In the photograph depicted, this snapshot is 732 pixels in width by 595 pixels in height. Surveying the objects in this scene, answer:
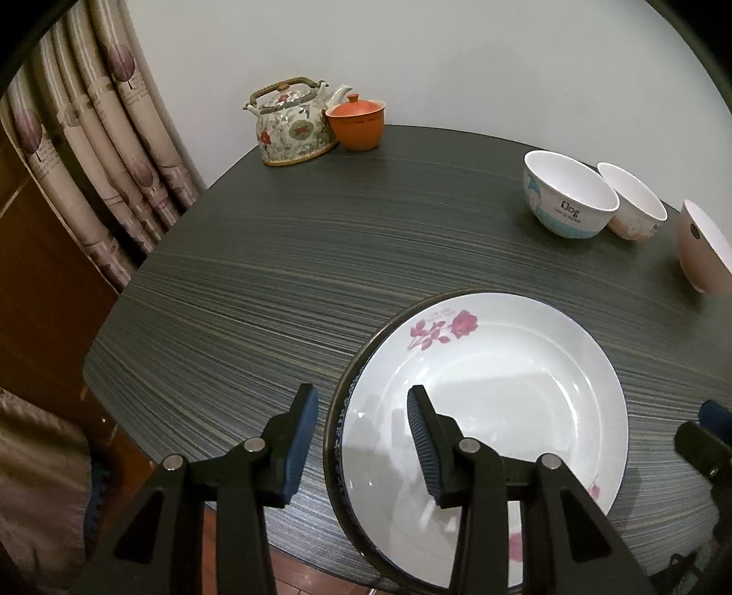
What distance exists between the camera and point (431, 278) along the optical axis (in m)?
0.219

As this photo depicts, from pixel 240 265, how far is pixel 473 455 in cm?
26.0

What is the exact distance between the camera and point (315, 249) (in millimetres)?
256

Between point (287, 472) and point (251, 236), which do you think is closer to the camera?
point (287, 472)

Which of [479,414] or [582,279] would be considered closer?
[479,414]

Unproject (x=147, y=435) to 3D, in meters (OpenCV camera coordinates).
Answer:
(-0.185, 0.105, 0.175)

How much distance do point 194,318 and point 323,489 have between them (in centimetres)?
19.0

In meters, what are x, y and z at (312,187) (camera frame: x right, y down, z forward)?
(-0.061, -0.156, 0.320)

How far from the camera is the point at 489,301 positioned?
0.147 meters

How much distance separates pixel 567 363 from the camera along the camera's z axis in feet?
0.439

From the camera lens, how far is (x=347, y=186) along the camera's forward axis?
1.015ft

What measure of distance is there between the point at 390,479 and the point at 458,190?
0.941 feet

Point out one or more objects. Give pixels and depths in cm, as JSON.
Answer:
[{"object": "striped desk", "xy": [298, 274], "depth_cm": 24.2}]

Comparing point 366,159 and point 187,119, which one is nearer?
point 366,159

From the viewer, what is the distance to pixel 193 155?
0.606 meters

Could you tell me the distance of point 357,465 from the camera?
11.7 centimetres

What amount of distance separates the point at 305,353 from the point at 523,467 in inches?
6.37

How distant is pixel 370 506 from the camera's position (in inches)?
4.24
